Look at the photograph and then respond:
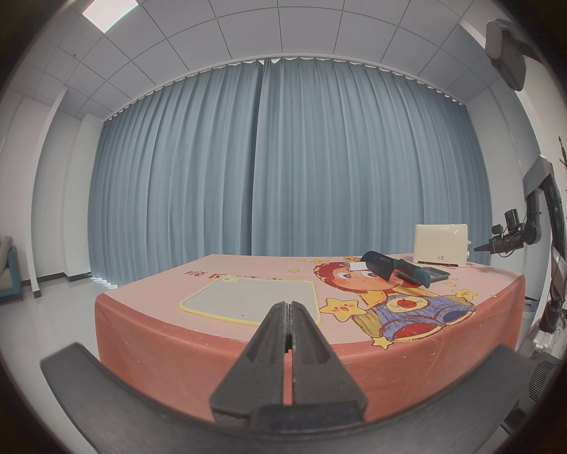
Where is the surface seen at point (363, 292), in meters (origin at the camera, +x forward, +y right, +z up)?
(0.307, 0.182, -0.146)

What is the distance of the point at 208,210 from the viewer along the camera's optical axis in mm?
1260

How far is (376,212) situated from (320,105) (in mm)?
1096

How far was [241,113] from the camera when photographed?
122.0 cm

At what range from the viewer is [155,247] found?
1299mm

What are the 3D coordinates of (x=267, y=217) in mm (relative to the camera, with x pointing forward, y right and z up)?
(1235, -125, 82)

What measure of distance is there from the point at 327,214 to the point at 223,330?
112.2 centimetres

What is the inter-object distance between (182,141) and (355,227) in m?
1.835

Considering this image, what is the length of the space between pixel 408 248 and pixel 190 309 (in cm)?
160.4

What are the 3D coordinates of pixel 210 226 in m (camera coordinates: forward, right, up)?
(1.260, -0.624, 0.006)

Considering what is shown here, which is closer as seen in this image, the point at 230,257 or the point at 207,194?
the point at 230,257

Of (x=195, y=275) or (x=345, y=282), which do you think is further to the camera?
(x=195, y=275)

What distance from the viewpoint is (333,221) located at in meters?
1.191

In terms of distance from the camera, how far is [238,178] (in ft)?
3.968

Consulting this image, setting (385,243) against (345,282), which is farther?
(385,243)

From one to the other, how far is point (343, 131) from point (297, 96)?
569 millimetres

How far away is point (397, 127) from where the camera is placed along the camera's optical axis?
1.132 m

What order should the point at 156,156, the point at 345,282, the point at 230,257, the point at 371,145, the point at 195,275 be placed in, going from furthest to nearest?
the point at 156,156 > the point at 371,145 > the point at 230,257 > the point at 195,275 > the point at 345,282

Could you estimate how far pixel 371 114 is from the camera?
1.153m

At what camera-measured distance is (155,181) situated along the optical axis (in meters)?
1.291

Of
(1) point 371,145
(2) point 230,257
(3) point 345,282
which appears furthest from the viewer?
(1) point 371,145

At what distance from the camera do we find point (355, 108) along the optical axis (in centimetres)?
117.0

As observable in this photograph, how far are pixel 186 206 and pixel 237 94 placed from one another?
1223mm
